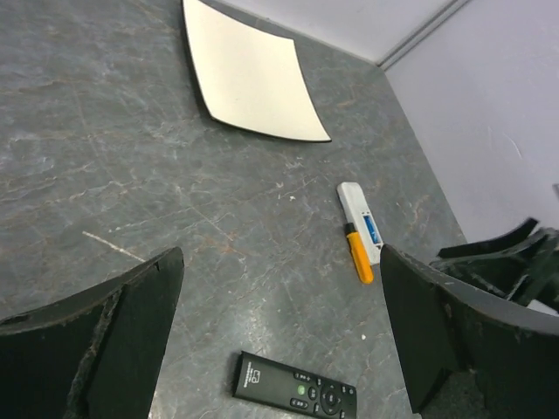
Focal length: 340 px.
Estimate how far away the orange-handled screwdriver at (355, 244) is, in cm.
48.0
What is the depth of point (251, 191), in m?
0.42
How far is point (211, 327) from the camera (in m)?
0.32
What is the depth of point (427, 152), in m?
0.85
